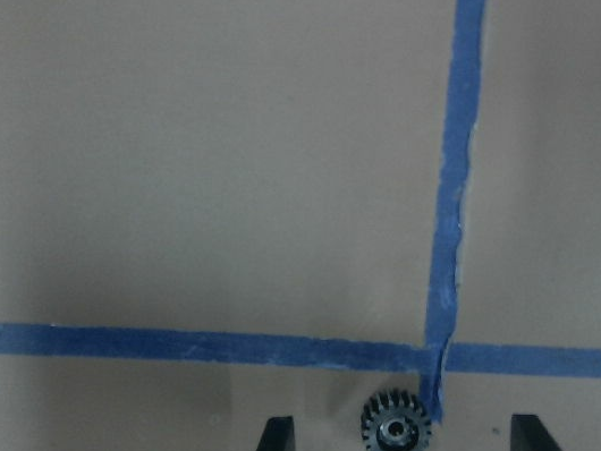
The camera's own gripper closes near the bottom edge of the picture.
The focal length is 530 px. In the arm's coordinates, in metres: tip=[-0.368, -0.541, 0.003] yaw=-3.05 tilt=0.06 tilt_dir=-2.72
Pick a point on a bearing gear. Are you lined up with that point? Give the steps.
Bearing gear: at (396, 419)
Where the gripper would land: (398, 429)
Gap right in the image ≈ 0.000 m
Gap up in the image ≈ 0.003 m
Image right, in the arm's axes = (cos(yaw), sin(yaw)) = (cos(-3.05), sin(-3.05)) = (-0.996, -0.091)
Image up, in the arm's axes = (-sin(yaw), cos(yaw)) = (0.091, -0.996)
Move = gap right · image right + gap up · image up = 0.000 · (-0.996, -0.091) + 0.003 · (0.091, -0.996) = (0.000, -0.003) m
Goal = tip + move = (-0.368, -0.541) + (0.000, -0.003) = (-0.368, -0.544) m
Length of the move = √(0.000² + (-0.003)²) = 0.003 m
Lined up (within 0.02 m)? 0.003 < 0.02, so yes
